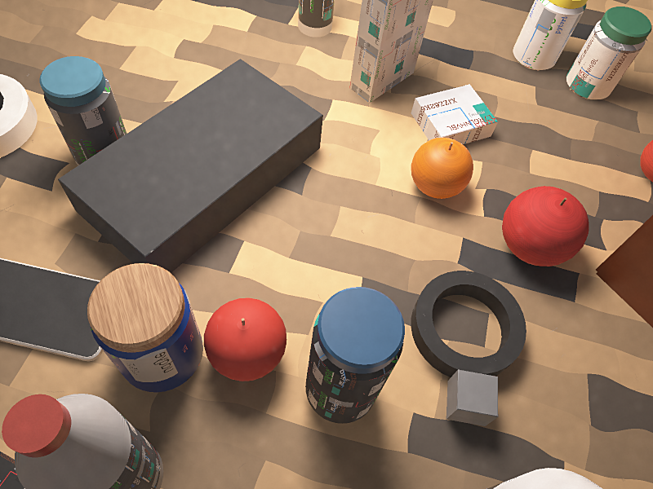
Operator: Determine whether the jar at column 82, row 105 or pixel column 473, row 142 is closer to the camera.
Robot: the jar at column 82, row 105
Operator: How far is it from pixel column 253, row 323 over to the cube at column 472, row 398 (centimeters)?
Robot: 19.9 cm
Operator: How far is the cube at column 472, row 398 from where the picture was taken (centimeters)?
Robot: 46.6 cm
Operator: Is pixel column 429, row 135 nearer the camera than the box at column 194, row 166, or is it the reverse?
Robot: the box at column 194, row 166
Operator: Is pixel column 50, row 331 nearer to the point the photo was taken from than pixel column 147, row 272? Write 1 for yes and 0 for no.
Robot: 0
Operator: Which is the more distant of pixel column 253, row 323 and pixel column 419, row 103?
Robot: pixel column 419, row 103
